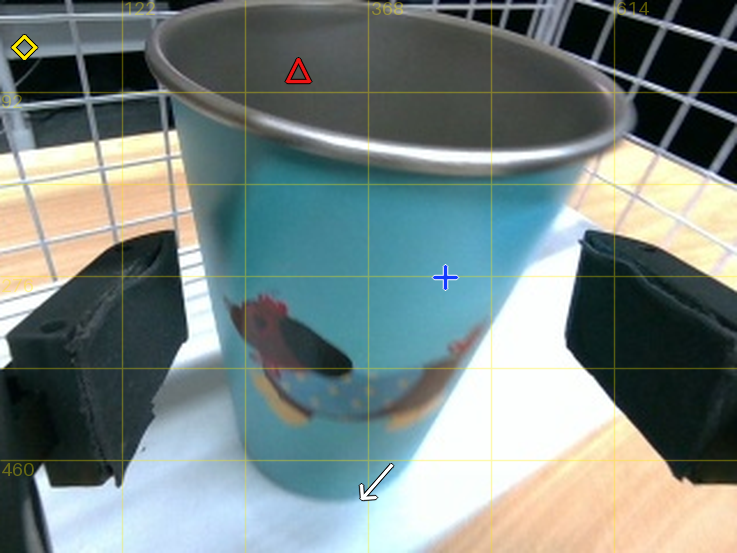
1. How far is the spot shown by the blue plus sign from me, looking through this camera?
8.5 centimeters
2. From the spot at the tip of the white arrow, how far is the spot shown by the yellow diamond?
175.8 centimeters
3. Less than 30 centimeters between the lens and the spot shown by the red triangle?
yes
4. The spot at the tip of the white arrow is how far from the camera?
14.7 centimeters
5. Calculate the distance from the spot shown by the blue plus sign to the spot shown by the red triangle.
7.6 centimeters
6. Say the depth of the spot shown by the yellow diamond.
139.3 centimeters
